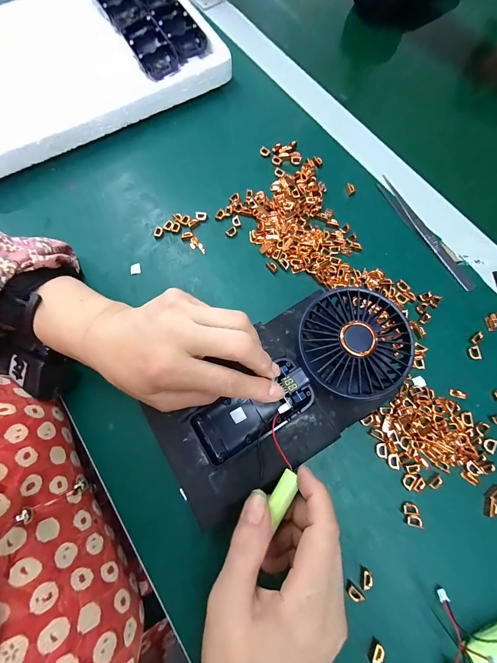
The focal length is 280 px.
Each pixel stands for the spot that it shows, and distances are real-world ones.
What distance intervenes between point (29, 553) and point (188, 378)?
0.481 feet

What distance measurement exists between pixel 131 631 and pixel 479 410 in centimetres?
31.8

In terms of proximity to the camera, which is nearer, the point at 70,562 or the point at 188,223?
the point at 70,562

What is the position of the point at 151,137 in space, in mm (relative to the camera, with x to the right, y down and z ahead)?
(-118, -236, 343)

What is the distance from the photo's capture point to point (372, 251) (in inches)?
11.53

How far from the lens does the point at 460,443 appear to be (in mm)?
238

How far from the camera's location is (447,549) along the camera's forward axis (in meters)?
0.22

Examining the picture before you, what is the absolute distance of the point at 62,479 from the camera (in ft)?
0.68

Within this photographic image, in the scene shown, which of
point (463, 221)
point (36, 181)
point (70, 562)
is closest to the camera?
point (70, 562)

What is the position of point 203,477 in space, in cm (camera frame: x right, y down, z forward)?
(-3.5, 11.3, 21.9)

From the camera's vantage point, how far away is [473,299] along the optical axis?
0.28m

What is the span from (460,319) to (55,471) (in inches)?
14.56

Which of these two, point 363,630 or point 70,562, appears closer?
point 70,562

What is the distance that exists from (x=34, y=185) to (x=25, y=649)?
405mm

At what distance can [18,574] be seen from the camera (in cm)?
16.7

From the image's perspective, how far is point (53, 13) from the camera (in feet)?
1.34

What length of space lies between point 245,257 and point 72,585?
285mm

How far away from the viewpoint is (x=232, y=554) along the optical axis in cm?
16.9

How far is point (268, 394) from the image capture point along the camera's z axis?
0.653 feet

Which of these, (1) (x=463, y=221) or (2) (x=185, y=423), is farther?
(1) (x=463, y=221)

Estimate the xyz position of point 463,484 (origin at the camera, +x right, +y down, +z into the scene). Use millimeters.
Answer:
(178, 127, 234)

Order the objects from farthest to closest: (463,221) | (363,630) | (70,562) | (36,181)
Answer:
(36,181) > (463,221) > (363,630) > (70,562)

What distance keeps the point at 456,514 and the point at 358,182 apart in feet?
1.07
